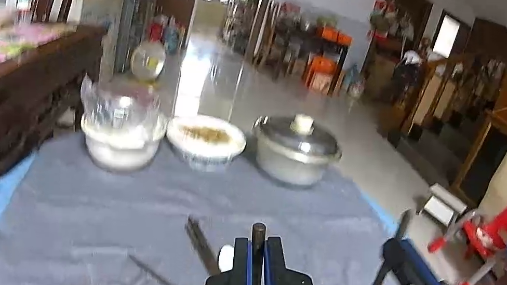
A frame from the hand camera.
- The grey cloth located at <97, 224> sits toward which compass direction, west or east, if this photo was taken with the camera level and looking north? Format: JSON
- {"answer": "west"}
- If the wrapped white bowl located at <122, 141> were slid sideways to the farther side edge of the photo, which edge would it reach, left or right? Format: JSON
- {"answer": "right"}
